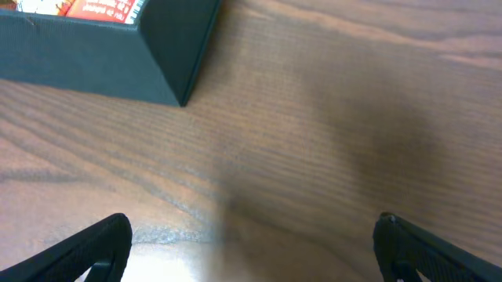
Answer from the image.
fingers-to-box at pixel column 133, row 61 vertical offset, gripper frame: 5.1 cm up
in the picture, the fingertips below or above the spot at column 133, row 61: below
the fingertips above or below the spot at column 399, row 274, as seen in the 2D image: above
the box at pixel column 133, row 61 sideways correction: 6.8 cm to the left
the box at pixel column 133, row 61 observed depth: 14.8 cm
